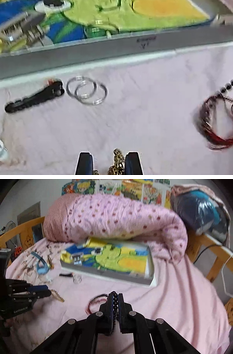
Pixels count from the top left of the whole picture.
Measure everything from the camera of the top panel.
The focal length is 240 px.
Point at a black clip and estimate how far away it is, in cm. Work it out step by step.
Pixel: (34, 98)
Endpoints: (5, 110), (63, 85)
Size in the image = √((63 − 5)² + (110 − 85)²) = 63 px
Real size ≈ 5.8 cm
Depth = focal length × real size ÷ size in the image = 240 × 5.8 ÷ 63 = 22.1 cm
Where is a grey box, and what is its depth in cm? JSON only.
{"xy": [104, 54], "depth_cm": 24.8}
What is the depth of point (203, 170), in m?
0.173
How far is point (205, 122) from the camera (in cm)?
20.6
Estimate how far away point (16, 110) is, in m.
0.202
